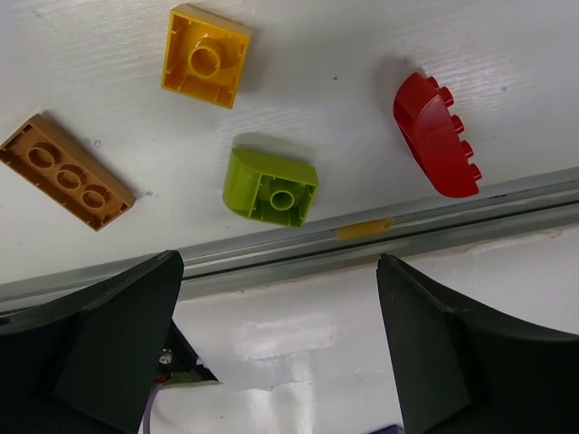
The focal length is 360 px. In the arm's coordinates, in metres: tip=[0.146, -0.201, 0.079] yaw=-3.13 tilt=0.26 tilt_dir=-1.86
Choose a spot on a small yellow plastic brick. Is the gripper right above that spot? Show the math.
Small yellow plastic brick: at (205, 53)
Where the gripper would land: (271, 194)
Gap right in the picture ~ -0.025 m
Gap up in the picture ~ 0.070 m
Picture right, in the arm's axes = (cos(yaw), sin(yaw)) = (cos(-3.13), sin(-3.13)) = (-1.000, -0.012)
Picture up, in the arm's axes = (-sin(yaw), cos(yaw)) = (0.012, -1.000)
Move = gap right * picture right + gap up * picture up = -0.025 * (-1.000, -0.012) + 0.070 * (0.012, -1.000) = (0.026, -0.070) m
Goal = tip + move = (0.146, -0.201) + (0.026, -0.070) = (0.172, -0.271) m
Length of the move = sqrt(0.026**2 + (-0.070)**2) = 0.075 m
Lined up (within 0.02 m)? 0.075 >= 0.02, so no
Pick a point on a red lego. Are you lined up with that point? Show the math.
Red lego: at (431, 130)
Where the gripper would land: (271, 194)
Gap right in the picture ~ 0.073 m
Gap up in the picture ~ 0.039 m
Picture right, in the arm's axes = (cos(yaw), sin(yaw)) = (cos(-3.13), sin(-3.13)) = (-1.000, -0.012)
Picture up, in the arm's axes = (-sin(yaw), cos(yaw)) = (0.012, -1.000)
Move = gap right * picture right + gap up * picture up = 0.073 * (-1.000, -0.012) + 0.039 * (0.012, -1.000) = (-0.073, -0.040) m
Goal = tip + move = (0.146, -0.201) + (-0.073, -0.040) = (0.073, -0.241) m
Length of the move = sqrt((-0.073)**2 + (-0.040)**2) = 0.083 m
Lined up (within 0.02 m)? 0.083 >= 0.02, so no
